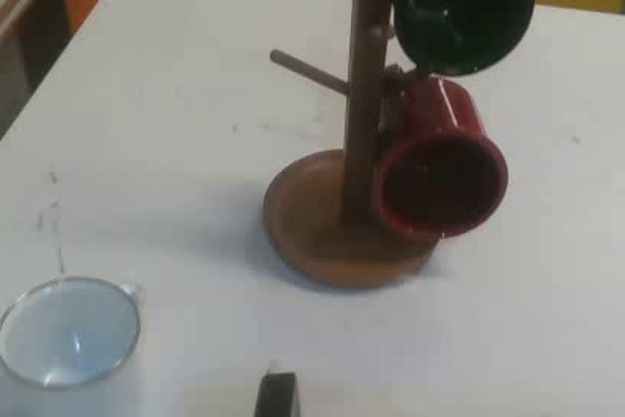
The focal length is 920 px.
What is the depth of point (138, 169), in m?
0.796
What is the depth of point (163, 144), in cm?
82.1
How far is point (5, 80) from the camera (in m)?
1.307
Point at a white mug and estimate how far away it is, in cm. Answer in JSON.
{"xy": [66, 339], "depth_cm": 62.4}
